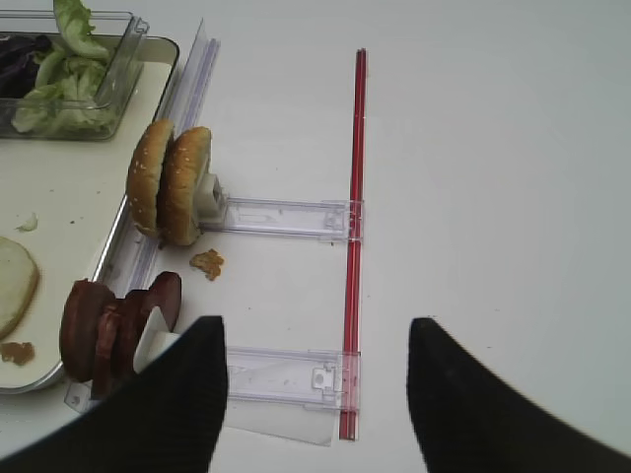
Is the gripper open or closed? It is open.
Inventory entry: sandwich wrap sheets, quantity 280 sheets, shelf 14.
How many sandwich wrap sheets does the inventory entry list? The entry lists 280 sheets.
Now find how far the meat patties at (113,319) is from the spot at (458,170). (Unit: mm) 303
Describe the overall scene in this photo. A white table holds burger-like food items on the left, including tan bun-like pieces and dark brown patty-like pieces, next to a tray and a clear container of greens. Clear plastic pieces and a long thin red strip lie near the middle, while the right side of the table is bare. Two dark gripper fingers reach in from the bottom edge.
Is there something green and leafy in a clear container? Yes, green leaves are in a clear container at the upper left.
